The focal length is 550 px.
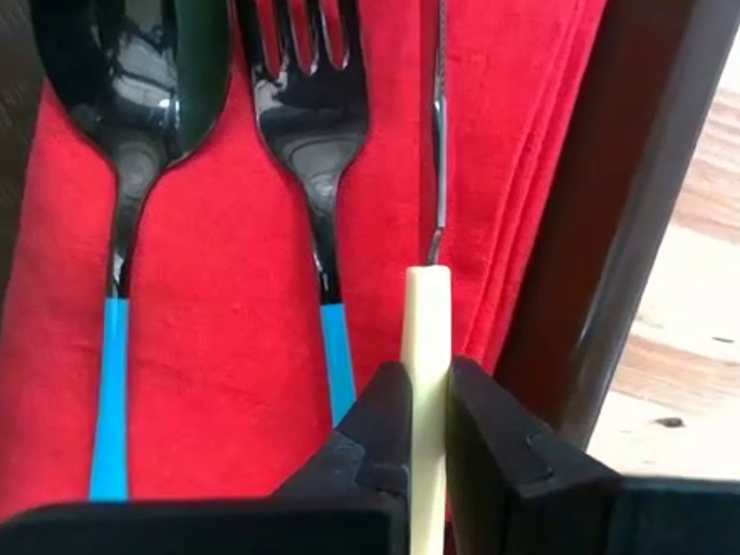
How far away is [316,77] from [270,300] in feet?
0.17

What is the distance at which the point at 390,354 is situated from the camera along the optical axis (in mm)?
132

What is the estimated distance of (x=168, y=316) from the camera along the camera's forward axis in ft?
0.43

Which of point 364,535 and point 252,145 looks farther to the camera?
point 252,145

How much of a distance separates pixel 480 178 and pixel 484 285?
25mm

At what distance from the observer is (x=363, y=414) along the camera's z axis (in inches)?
3.07

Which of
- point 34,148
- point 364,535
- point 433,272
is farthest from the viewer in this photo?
point 34,148

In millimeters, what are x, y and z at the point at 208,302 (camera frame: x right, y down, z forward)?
(-39, 6, 132)

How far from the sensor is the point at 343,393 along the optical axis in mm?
130

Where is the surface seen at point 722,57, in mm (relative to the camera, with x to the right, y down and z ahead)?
(79, -49, 122)

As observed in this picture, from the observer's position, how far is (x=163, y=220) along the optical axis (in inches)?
5.11

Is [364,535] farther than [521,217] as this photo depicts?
No

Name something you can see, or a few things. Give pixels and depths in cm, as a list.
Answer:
- knife (428, 341): 10.1 cm
- fork (311, 136): 12.5 cm
- spoon (131, 121): 12.4 cm
- red napkin (225, 287): 13.2 cm

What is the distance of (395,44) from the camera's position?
0.12 m

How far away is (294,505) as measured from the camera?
0.03m

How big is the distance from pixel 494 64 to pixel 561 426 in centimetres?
8.8

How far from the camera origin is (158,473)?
13.5 centimetres
